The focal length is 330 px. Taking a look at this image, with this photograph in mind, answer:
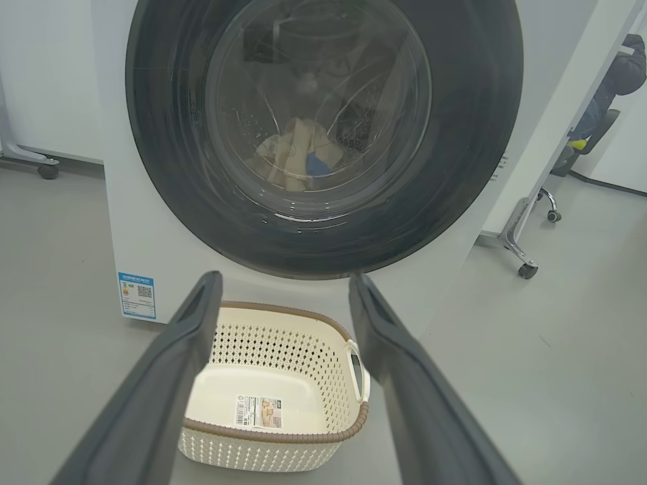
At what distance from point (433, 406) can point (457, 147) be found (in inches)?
16.70

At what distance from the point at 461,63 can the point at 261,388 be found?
1.868ft

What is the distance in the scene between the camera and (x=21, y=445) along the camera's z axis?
40.2 cm

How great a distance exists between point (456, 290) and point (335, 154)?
2.273 feet

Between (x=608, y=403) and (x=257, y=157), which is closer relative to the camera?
(x=257, y=157)

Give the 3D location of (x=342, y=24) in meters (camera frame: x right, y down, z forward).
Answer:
(0.022, -0.259, 0.382)

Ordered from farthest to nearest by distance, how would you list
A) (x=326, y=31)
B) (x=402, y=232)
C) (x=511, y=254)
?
(x=511, y=254) → (x=402, y=232) → (x=326, y=31)

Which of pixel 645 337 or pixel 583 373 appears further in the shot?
pixel 645 337

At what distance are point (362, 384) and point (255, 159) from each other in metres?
0.368

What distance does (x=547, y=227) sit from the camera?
1706 mm

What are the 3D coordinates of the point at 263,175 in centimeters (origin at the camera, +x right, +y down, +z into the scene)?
(-9.6, -10.7, 51.8)

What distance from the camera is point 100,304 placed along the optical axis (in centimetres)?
64.3

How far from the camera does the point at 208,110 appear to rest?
0.422m

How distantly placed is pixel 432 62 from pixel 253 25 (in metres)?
0.216

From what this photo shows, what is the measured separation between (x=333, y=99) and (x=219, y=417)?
51.9cm

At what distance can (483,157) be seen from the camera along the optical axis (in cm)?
43.0

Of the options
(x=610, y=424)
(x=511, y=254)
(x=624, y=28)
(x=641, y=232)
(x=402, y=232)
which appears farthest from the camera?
(x=641, y=232)

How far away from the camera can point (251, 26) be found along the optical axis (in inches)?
14.74

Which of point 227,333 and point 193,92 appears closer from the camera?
point 193,92

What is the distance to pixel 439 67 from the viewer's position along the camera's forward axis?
389mm

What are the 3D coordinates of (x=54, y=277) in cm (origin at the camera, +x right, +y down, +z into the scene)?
(-61.5, 8.3, 67.1)

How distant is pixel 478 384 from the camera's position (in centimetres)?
72.8

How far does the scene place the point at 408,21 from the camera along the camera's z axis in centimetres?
36.8
